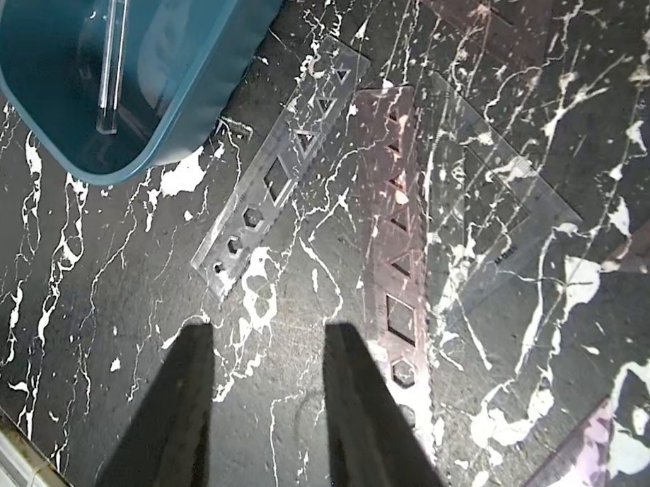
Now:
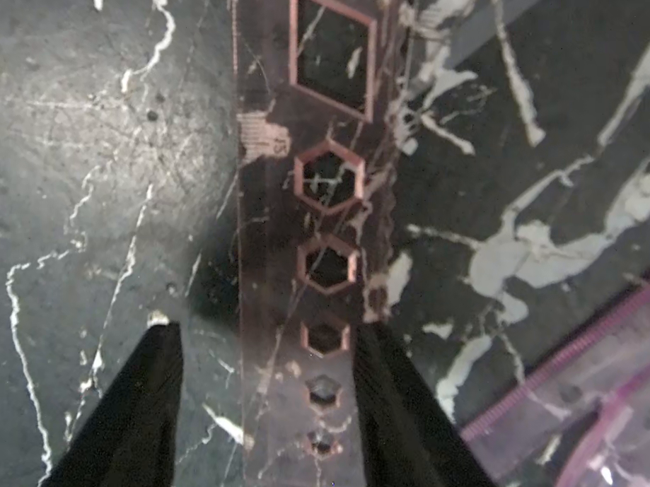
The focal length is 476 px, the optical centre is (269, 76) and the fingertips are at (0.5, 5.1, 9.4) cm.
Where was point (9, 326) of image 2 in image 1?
[269, 431]
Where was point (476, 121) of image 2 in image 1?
[462, 356]
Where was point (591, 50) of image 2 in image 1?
[502, 330]
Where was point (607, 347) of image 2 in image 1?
[544, 484]
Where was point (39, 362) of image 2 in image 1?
[280, 454]
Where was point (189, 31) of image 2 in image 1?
[347, 304]
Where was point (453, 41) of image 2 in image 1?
[447, 320]
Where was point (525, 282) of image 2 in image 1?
[497, 441]
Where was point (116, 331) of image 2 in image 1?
[315, 442]
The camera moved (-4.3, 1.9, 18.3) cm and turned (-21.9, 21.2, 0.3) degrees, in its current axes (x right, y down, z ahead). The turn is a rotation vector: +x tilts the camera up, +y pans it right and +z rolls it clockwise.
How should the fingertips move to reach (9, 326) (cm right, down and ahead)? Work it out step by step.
In image 1: (269, 431)
Lens distortion: small, but non-square pixels can throw off triangulation
Estimated depth ≈ 11.8 cm
Right of the camera ≈ -6.5 cm
Down from the camera ≈ 5.8 cm
From the fingertips = (right, down, depth) - fingertips = (-6.5, 5.8, 11.8) - (0.5, 5.1, 9.4) = (-7.0, 0.7, 2.4) cm
If I closed now, would that point be between the fingertips? no
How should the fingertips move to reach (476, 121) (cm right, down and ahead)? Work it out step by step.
In image 1: (462, 356)
Lens distortion: small
Without the rotation = (462, 356) rotated by (21.9, -21.2, -0.3) degrees = (264, 136)
Disparity in x = 264 - 476 = -212 px
Pixels from centre = 264 - 269 = -5 px
Depth = (focal length * move right - pixels from centre * move ahead) / disparity = (476 * (-4.3) - (-5) * 18.3) / (-212) = (-2046.8 - (-91.5)) / (-212) = -1955.3 / (-212) = 9.2 cm
Right of the camera = (x - centre x) * depth / focal length = (476 - 269) * 9.2 / 476 = 4.0 cm
Down from the camera = (y - centre y) * depth / focal length = (121 - 76) * 9.2 / 476 = 0.9 cm
From the fingertips = (right, down, depth) - fingertips = (4.0, 0.9, 9.2) - (0.5, 5.1, 9.4) = (3.5, -4.2, -0.2) cm
If I closed now, would that point be between the fingertips? no
